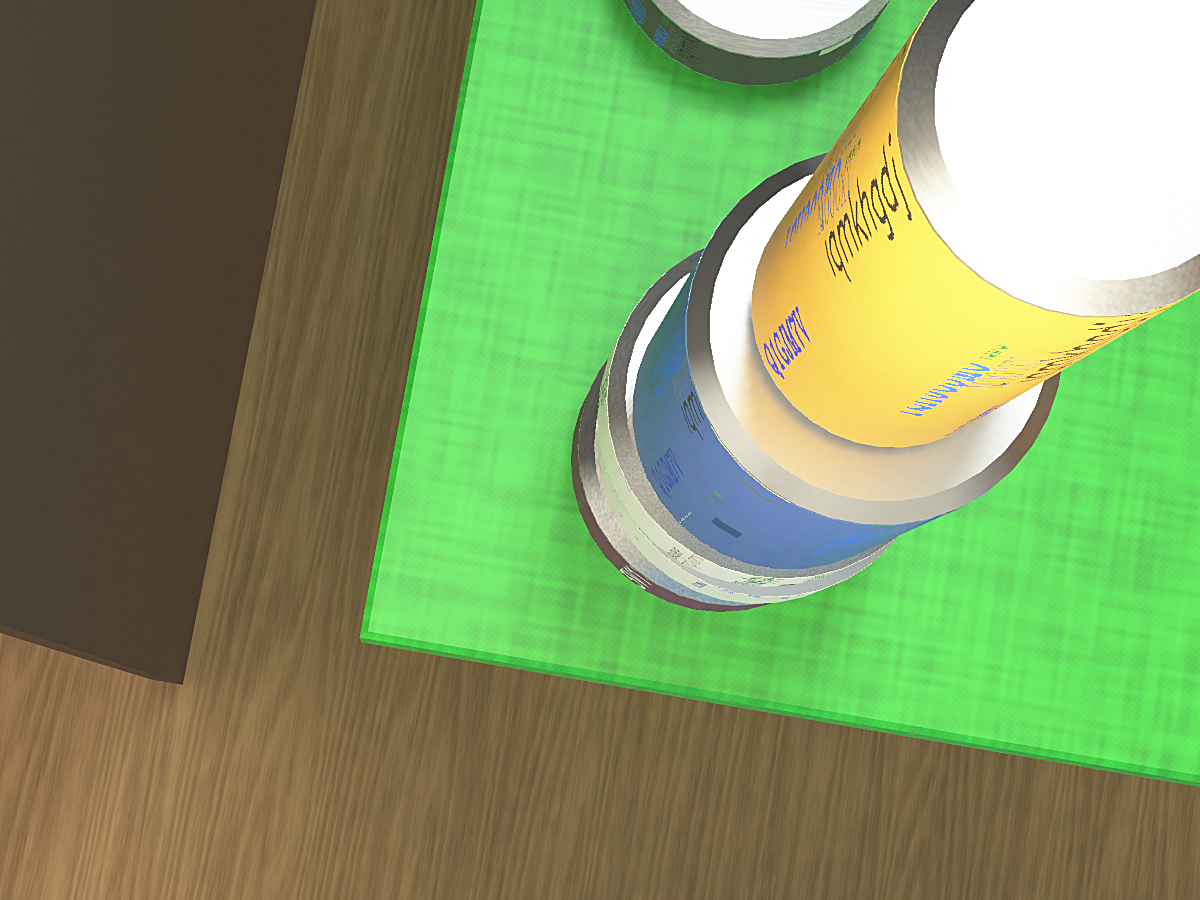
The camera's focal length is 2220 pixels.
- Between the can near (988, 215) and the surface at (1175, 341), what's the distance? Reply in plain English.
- A string stretched from the can near (988, 215) to the surface at (1175, 341) would measure 15.1 inches.
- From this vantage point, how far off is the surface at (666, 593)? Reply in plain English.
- Looking through the camera, the surface at (666, 593) is about 24.0 inches away.
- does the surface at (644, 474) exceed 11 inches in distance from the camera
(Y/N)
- Y.
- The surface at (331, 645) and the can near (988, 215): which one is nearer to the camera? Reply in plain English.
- Depth-wise, of the surface at (331, 645) and the can near (988, 215), the nearer is the can near (988, 215).
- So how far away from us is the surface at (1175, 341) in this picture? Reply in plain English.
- The range from the camera to the surface at (1175, 341) is 25.8 inches.
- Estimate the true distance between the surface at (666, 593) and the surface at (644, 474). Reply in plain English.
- distance from the surface at (666, 593) to the surface at (644, 474) is roughly 3.4 inches
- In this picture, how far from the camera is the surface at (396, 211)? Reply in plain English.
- Measured from the camera, the surface at (396, 211) is 55.1 inches away.
